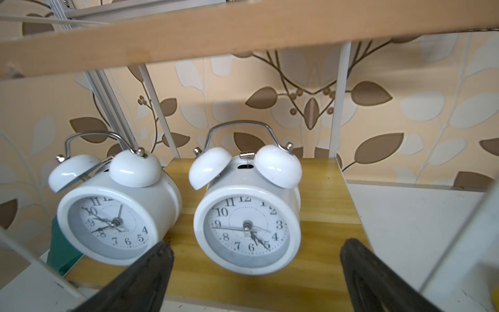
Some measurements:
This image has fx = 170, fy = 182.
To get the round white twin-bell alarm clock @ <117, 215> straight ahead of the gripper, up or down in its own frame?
down

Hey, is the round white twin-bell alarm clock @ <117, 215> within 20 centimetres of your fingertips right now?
yes

